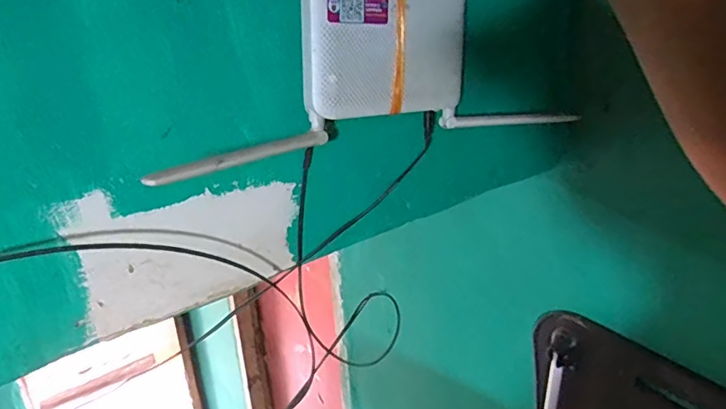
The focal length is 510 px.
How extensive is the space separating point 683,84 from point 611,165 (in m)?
0.34

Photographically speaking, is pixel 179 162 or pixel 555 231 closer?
pixel 179 162

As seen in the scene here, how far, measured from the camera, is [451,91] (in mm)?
495

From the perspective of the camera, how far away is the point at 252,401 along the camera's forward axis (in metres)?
2.35

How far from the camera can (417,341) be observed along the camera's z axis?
1.09 meters

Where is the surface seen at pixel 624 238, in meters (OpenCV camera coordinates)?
(0.336, 0.043, 0.690)

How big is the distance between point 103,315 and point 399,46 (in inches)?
12.80

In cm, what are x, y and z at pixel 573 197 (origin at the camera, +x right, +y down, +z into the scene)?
(28.1, -1.0, 71.0)

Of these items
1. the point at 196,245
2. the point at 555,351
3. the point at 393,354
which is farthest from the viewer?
the point at 393,354

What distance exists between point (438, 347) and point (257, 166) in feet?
2.41

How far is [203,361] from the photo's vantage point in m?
2.71

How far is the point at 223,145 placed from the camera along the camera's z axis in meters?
0.41

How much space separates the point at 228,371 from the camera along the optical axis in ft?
8.63

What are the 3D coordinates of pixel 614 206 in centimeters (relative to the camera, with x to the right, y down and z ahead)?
(31.6, 0.2, 67.3)

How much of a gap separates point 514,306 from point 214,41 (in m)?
0.68

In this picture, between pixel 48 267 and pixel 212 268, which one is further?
pixel 212 268

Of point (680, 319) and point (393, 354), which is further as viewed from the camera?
point (393, 354)

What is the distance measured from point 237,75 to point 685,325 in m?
0.65

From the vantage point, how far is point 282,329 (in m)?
2.12

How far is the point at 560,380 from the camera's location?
76.6 centimetres

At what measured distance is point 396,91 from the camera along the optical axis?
448 millimetres

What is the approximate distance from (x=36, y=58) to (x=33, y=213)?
0.10 m

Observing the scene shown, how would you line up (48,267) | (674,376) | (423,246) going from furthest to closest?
1. (423,246)
2. (674,376)
3. (48,267)
